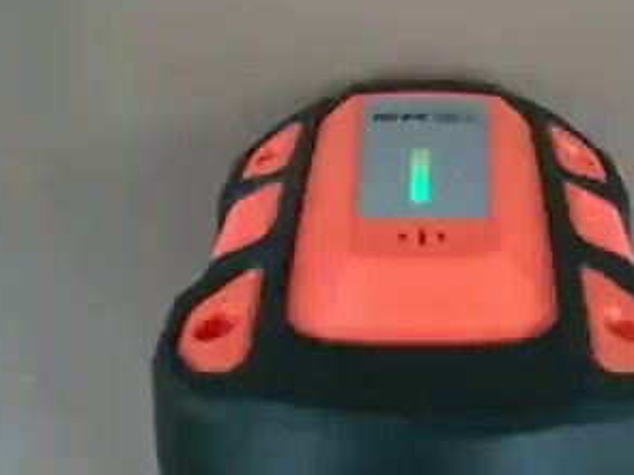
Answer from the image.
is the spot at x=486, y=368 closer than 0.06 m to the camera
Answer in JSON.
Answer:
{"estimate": false}
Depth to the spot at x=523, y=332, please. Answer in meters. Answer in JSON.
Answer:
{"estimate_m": 0.093}
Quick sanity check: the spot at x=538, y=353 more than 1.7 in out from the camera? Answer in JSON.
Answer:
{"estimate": true}
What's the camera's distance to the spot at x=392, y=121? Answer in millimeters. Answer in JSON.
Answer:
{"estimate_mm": 133}
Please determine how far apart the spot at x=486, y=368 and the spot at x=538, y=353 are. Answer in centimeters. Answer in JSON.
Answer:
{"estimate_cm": 0.7}
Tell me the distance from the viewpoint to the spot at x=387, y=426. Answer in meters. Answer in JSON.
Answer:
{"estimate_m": 0.085}
